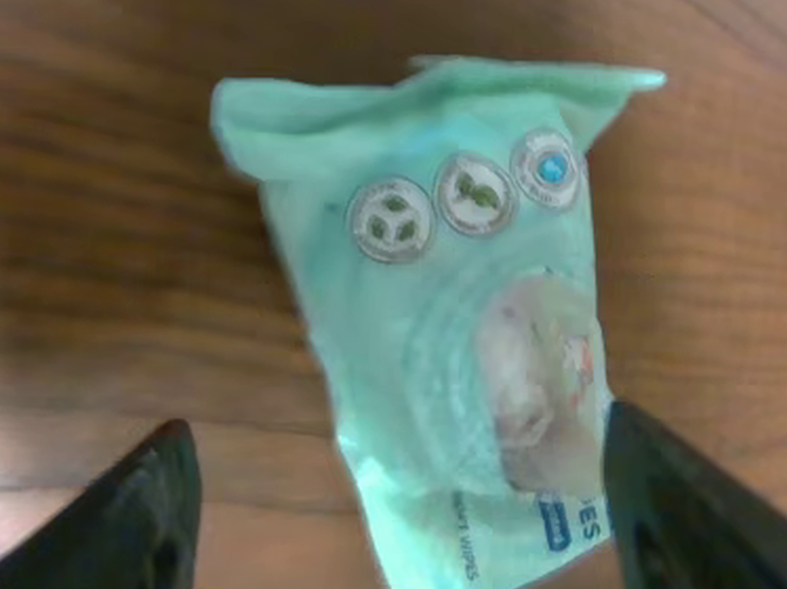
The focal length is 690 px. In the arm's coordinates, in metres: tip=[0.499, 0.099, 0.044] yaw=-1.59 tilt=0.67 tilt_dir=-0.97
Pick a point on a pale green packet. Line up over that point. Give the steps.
Pale green packet: at (421, 173)
Where the gripper would land: (251, 382)
Offset right in the image ≈ 0.015 m
Offset up in the image ≈ 0.041 m
Image right, in the arm's axes = (cos(yaw), sin(yaw)) = (cos(-1.59), sin(-1.59)) = (-0.019, -1.000)
Image up, in the arm's axes = (-sin(yaw), cos(yaw)) = (1.000, -0.019)
Move = offset right * image right + offset up * image up = 0.015 * (-0.019, -1.000) + 0.041 * (1.000, -0.019) = (0.041, -0.016) m
Goal = tip + move = (0.499, 0.099) + (0.041, -0.016) = (0.540, 0.083) m
Distance to move = sqrt(0.041^2 + (-0.016)^2) = 0.044 m
Lined up to begin with (within 0.02 m)? 0.044 >= 0.02, so no
